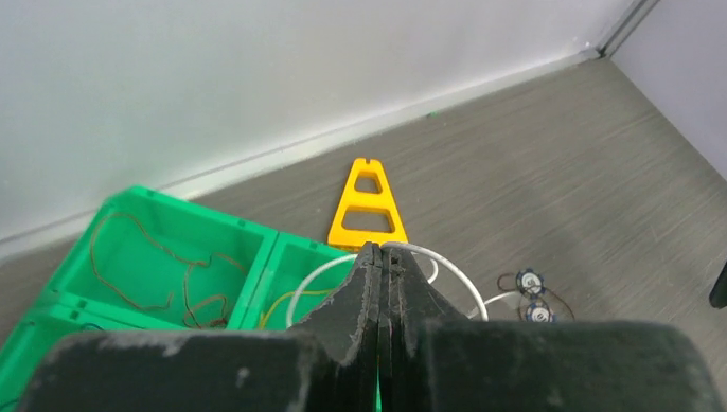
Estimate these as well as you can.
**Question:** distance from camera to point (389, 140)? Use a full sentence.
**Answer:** The depth of point (389, 140) is 64.0 centimetres.

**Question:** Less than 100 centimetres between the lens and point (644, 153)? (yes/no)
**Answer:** yes

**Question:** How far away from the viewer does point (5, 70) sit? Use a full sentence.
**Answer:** Point (5, 70) lies at roughly 34.8 centimetres from the camera.

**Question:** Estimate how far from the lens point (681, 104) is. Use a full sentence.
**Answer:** Point (681, 104) is at a depth of 81.4 centimetres.

